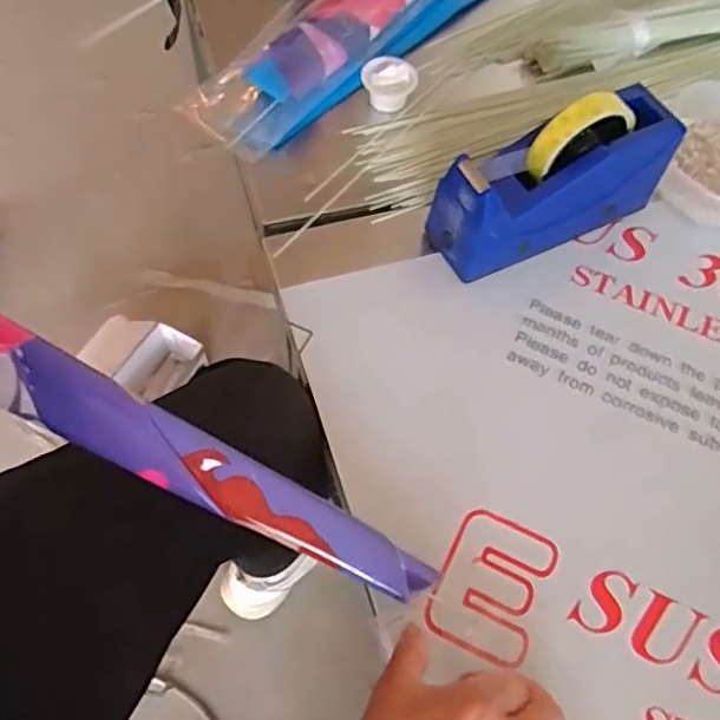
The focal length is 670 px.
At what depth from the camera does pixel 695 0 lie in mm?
731

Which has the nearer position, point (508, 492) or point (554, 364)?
point (508, 492)

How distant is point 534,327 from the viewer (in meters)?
0.55

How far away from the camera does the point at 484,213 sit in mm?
504

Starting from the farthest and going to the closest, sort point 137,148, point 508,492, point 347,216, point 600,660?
point 137,148, point 347,216, point 508,492, point 600,660

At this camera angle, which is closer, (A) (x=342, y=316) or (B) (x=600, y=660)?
(B) (x=600, y=660)

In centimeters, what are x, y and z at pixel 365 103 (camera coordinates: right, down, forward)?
(0.5, -25.8, 66.9)

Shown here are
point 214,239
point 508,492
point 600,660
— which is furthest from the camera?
point 214,239

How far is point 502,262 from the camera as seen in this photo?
55.0 cm

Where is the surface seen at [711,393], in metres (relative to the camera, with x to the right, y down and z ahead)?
(0.281, 0.027, 0.532)

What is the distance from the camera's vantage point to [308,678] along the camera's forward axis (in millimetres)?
811

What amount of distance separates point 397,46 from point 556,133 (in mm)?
254

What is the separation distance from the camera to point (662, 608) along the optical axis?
1.480ft

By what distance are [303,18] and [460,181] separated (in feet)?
0.93

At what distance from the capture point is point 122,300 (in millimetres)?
1049

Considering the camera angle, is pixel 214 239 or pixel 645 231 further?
pixel 214 239

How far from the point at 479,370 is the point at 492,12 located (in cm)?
44.6

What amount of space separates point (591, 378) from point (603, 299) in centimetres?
8.1

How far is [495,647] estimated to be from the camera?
434 mm

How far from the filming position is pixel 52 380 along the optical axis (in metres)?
0.37

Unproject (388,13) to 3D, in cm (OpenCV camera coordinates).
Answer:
(3.0, -35.8, 68.7)

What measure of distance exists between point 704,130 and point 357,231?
1.197ft

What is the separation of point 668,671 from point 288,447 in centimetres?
30.0
